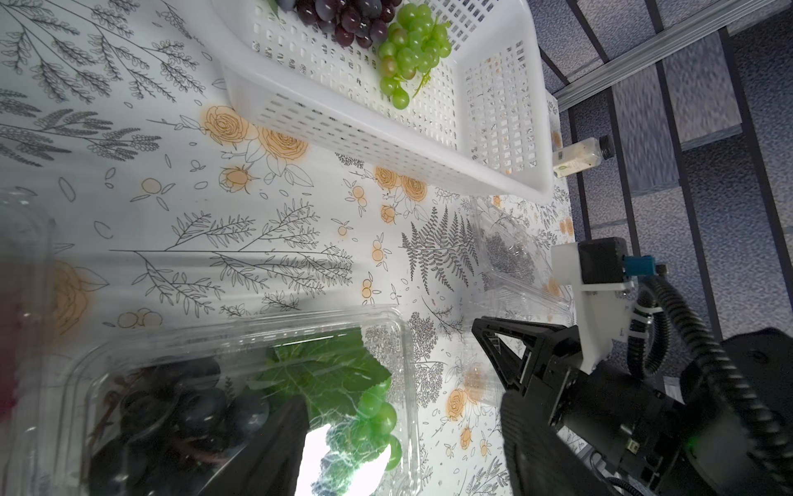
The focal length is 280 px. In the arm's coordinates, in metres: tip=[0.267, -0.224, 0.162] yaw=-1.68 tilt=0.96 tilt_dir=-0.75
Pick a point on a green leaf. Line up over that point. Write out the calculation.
Green leaf: at (326, 370)
Where the gripper would land: (294, 369)
Gap right in the image ≈ 0.017 m
Gap up in the image ≈ -0.001 m
Image right, in the arm's axes = (cos(yaw), sin(yaw)) = (cos(-1.68), sin(-1.68)) = (-0.109, -0.994)
Image up, in the arm's axes = (-sin(yaw), cos(yaw)) = (0.994, -0.109)
Move = gap right × image right + gap up × image up = 0.017 × (-0.109, -0.994) + (-0.001) × (0.994, -0.109) = (-0.003, -0.017) m
Target = tip + move = (0.267, -0.224) + (-0.003, -0.017) = (0.264, -0.241) m
Length of the move = √((-0.003)² + (-0.017)²) = 0.017 m
Lined up already (within 0.02 m)? 0.017 < 0.02, so yes
